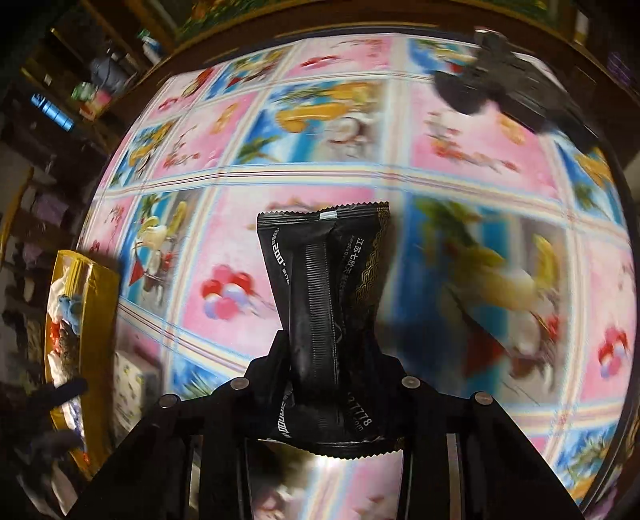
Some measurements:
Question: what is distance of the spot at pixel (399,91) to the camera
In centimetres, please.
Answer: 16.1

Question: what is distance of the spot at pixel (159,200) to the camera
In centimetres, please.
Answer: 19.3

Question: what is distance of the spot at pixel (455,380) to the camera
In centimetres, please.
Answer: 10.2

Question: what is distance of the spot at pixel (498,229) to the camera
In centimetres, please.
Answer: 11.5

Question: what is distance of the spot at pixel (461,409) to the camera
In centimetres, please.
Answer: 6.4

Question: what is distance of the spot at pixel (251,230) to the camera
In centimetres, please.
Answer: 15.2

